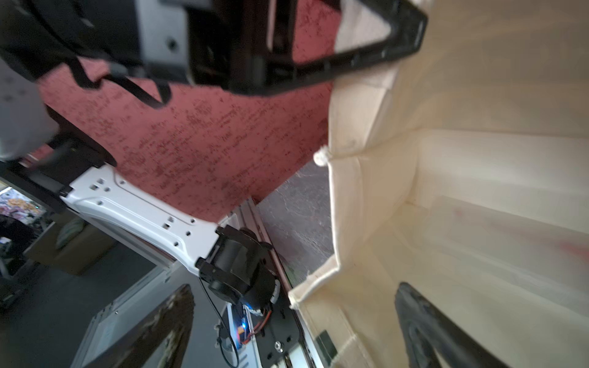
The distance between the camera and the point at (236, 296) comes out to 28.8 centimetres.
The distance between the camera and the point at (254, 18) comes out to 7.7 centimetres.
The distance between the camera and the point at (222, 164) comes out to 58.4 centimetres.
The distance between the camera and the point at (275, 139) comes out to 61.2 centimetres.
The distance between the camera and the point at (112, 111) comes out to 45.5 centimetres.
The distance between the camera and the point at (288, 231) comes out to 46.2 centimetres.
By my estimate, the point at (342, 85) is 10.7 centimetres from the camera.
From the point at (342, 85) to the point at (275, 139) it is 51.5 centimetres.
